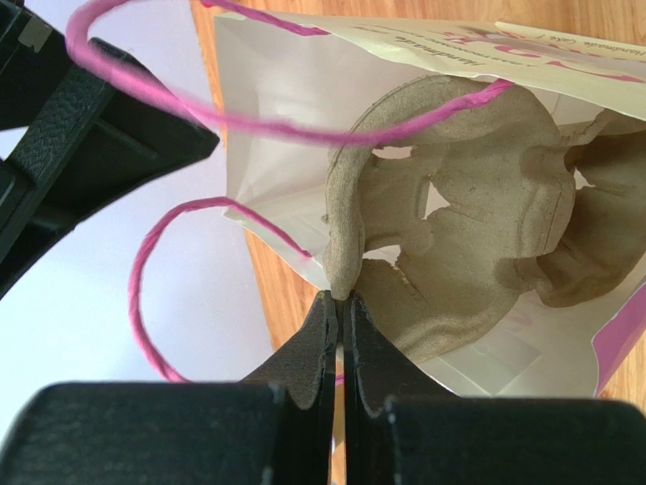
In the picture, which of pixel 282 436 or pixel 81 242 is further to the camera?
pixel 81 242

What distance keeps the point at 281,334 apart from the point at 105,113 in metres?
0.694

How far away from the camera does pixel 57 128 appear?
5.79 inches

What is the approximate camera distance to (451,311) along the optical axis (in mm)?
151

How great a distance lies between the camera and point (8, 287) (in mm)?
158

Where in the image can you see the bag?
(282, 102)

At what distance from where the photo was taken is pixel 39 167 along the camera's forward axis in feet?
0.479

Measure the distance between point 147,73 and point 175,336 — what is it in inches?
25.39

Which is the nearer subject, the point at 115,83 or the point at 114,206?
the point at 115,83

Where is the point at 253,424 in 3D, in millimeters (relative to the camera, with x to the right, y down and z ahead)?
(-5, 13, 31)

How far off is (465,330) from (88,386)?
136 mm

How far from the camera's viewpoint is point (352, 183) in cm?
11.7

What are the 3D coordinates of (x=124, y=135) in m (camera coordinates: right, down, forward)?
(-0.076, -0.041, 0.170)

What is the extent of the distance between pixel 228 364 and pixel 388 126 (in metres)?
0.759

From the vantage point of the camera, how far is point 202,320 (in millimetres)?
766

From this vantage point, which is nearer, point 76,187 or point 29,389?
point 76,187

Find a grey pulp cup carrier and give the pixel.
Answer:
[484,203]

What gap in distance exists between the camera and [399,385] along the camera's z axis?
7.4 cm

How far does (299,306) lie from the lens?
74.5cm
